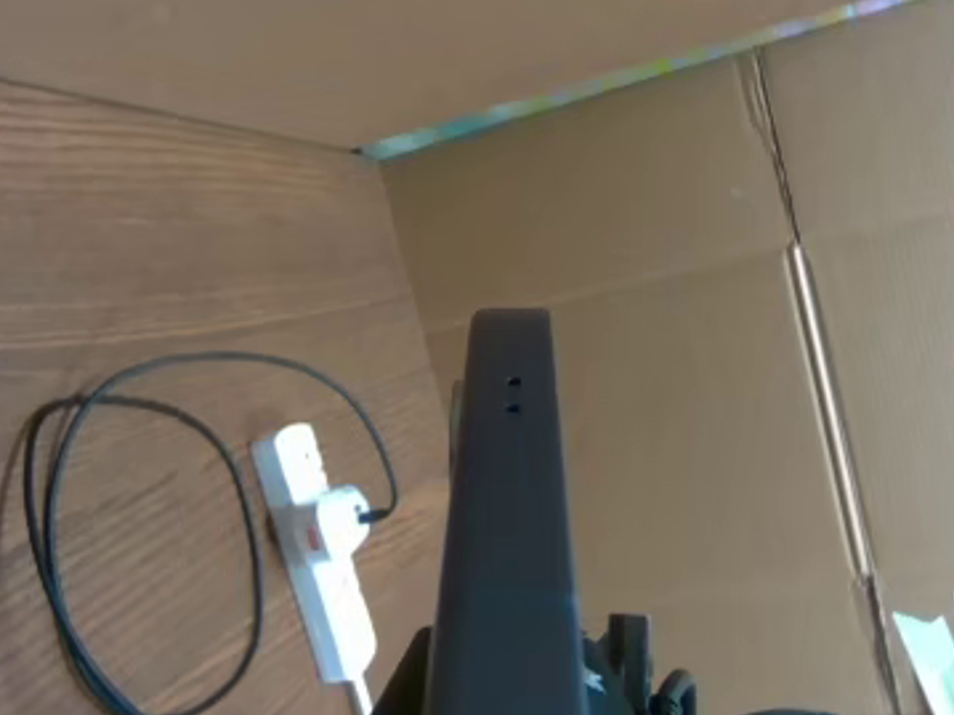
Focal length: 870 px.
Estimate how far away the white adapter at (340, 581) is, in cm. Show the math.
Physical span ~ 20.5 cm
Edges: (293, 427), (367, 666)
Apparent span = sqrt((367 - 293)**2 + (666 - 427)**2) = 250 px
Depth = focal length * physical span / apparent span = 870 * 20.5 / 250 = 71.3 cm
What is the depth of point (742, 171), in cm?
93.9
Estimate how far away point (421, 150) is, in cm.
101.4
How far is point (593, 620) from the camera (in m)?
1.05
